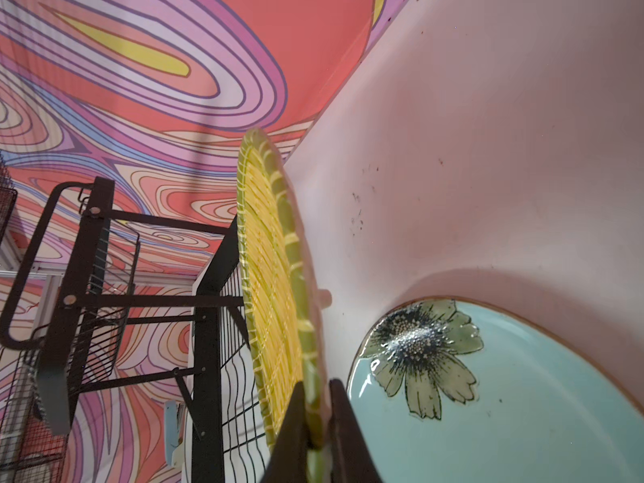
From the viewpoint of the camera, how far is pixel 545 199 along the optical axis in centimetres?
16.9

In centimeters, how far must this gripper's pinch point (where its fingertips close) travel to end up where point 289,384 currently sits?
7.5

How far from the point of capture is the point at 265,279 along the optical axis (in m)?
0.179

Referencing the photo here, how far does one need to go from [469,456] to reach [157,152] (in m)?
0.566

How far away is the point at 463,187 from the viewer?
21.1cm

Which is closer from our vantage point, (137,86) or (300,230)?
(300,230)

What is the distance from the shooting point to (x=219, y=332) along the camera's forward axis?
1.809ft

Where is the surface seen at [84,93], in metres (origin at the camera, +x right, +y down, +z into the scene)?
(-0.335, -0.196, 0.371)

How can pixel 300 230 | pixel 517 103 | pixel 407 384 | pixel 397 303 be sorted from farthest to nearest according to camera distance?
pixel 397 303 → pixel 407 384 → pixel 517 103 → pixel 300 230

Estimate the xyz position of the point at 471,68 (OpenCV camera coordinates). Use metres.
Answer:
(0.119, -0.130, 0.220)

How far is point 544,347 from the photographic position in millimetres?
146

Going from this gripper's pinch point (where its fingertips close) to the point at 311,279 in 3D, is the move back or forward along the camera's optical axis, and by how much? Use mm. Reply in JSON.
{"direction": "back", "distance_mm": 19}

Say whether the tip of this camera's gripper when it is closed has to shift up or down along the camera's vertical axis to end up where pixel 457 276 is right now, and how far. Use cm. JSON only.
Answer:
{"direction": "up", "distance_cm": 2.6}

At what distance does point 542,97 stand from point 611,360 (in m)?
0.147

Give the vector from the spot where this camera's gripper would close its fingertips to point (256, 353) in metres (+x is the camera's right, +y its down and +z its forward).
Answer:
(-0.046, 0.029, 0.110)

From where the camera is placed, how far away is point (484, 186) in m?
0.198

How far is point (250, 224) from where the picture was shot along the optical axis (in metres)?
0.182

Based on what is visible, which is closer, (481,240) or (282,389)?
(282,389)

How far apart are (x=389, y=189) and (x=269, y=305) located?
0.160 m

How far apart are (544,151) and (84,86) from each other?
0.524 meters

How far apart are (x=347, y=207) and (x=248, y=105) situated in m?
0.234

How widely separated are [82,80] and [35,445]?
31.47 inches

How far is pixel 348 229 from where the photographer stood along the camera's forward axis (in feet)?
1.021

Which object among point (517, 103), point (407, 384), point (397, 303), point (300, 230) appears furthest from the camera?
point (397, 303)

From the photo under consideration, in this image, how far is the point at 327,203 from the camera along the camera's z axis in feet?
1.153

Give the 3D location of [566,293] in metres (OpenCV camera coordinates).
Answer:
(0.136, 0.027, 0.155)

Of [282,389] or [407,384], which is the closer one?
[282,389]
